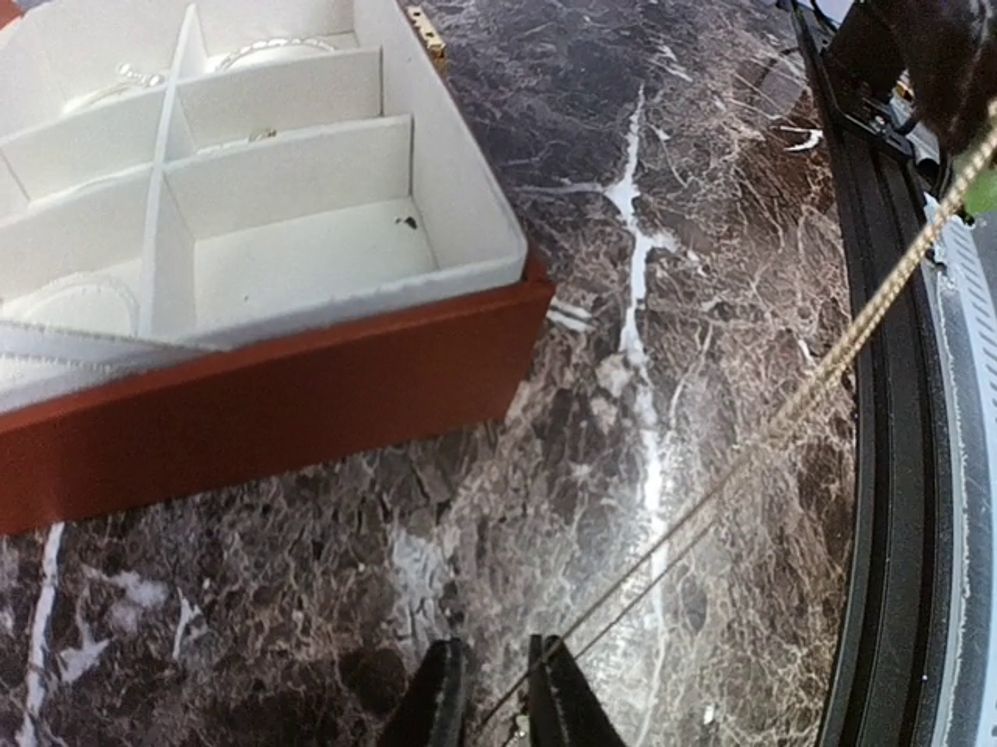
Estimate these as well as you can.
If you ran np.fliplr on the photo, which side would the cream slotted tray at (296, 179) appear on, left or right?
=> Right
In a 1x2 grid whose cells are indexed by increasing x, which cell contains the cream slotted tray at (296, 179), column 0 or column 1?
=> Column 0
Suppose the cream strap at (801, 405) gets bumped leftward in the photo. Does that move it toward the centre?
=> Yes
In a selfie-style mirrored version of this photo, is the cream strap at (801, 405) on the left side?
=> Yes
